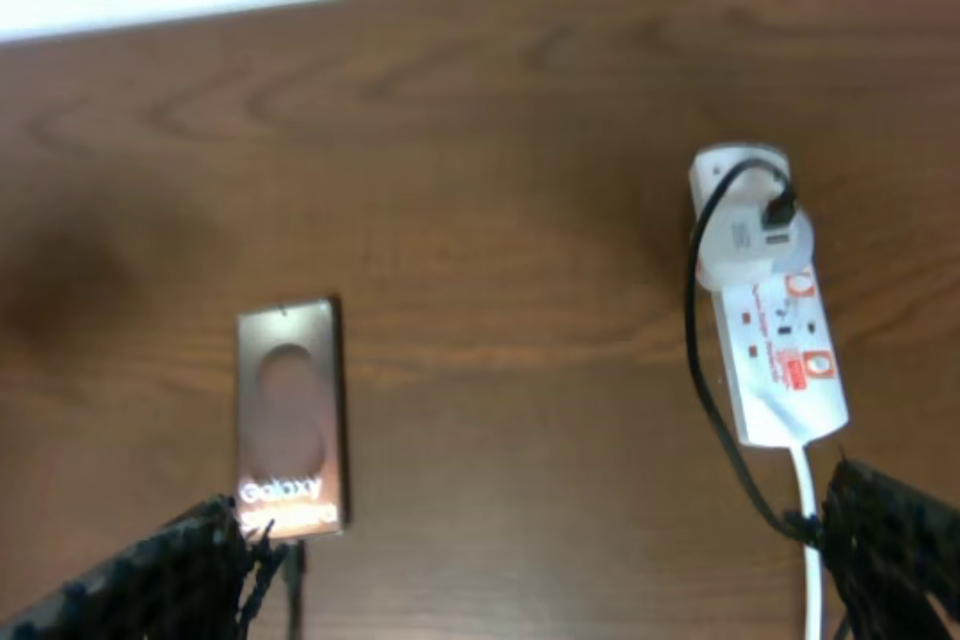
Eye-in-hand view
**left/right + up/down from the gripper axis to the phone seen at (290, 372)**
15.8 cm left; 13.2 cm down

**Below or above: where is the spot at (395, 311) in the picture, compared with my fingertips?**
above

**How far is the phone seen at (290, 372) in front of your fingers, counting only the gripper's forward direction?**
27.9 cm

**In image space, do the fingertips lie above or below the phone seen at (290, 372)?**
below

